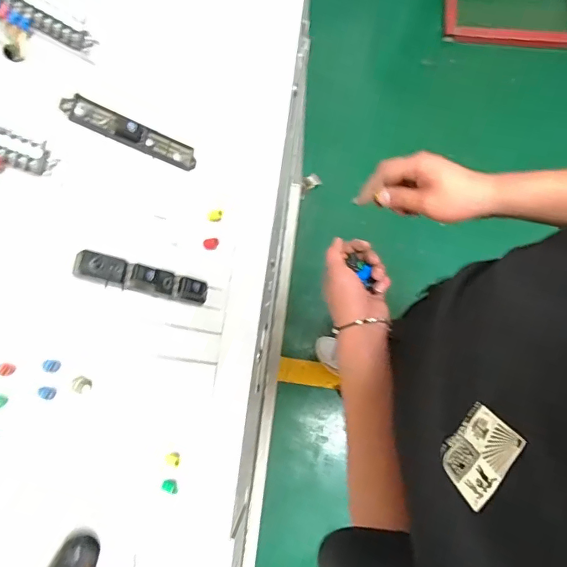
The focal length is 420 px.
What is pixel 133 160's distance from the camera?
0.47 metres

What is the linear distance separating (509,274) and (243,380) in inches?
12.54

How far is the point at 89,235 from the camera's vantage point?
16.71 inches

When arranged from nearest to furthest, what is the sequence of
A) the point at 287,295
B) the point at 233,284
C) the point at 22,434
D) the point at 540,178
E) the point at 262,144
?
the point at 22,434 < the point at 540,178 < the point at 233,284 < the point at 262,144 < the point at 287,295

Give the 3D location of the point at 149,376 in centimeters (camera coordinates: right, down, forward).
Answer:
(-14.4, 10.1, 45.6)

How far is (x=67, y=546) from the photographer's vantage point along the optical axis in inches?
7.76

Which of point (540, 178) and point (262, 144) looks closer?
point (540, 178)

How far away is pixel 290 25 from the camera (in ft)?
2.10

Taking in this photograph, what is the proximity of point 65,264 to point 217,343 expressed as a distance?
18.7cm

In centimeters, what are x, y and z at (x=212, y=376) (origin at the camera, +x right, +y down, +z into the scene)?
(-8.4, 11.0, 49.9)

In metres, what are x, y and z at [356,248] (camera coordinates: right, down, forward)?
(0.090, -0.043, 0.521)

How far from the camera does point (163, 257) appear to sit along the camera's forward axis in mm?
470

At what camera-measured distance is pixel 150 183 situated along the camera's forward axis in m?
0.48

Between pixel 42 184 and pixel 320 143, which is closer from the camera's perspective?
pixel 42 184

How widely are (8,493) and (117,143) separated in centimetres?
34.9

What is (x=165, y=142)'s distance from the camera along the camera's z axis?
480mm

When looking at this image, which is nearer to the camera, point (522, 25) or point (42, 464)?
point (42, 464)

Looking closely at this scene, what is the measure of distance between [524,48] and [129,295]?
6.865 ft

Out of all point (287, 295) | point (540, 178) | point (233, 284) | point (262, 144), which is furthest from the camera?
point (287, 295)

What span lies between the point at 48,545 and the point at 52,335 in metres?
0.19

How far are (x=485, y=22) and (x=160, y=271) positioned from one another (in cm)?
238.9

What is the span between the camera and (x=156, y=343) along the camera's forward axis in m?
0.46

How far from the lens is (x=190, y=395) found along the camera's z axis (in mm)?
481
